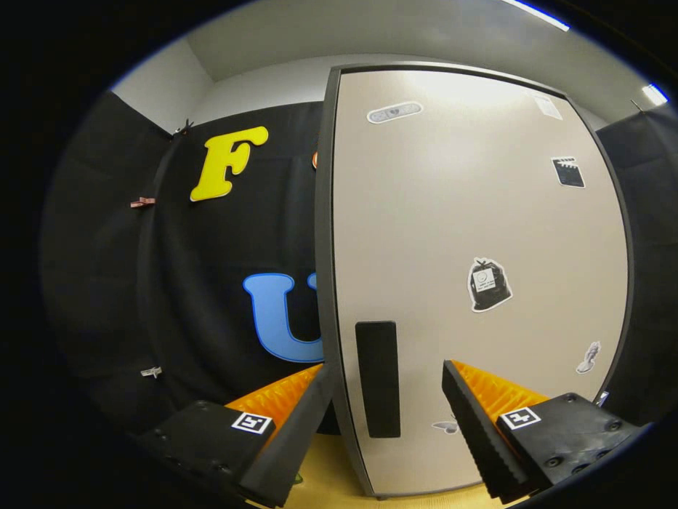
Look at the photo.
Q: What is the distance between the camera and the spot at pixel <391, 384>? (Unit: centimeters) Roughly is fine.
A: Around 18 centimeters.
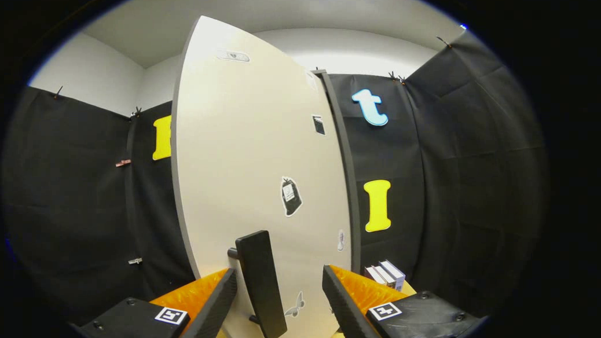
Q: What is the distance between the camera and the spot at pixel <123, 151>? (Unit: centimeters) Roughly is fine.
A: Around 85 centimeters.
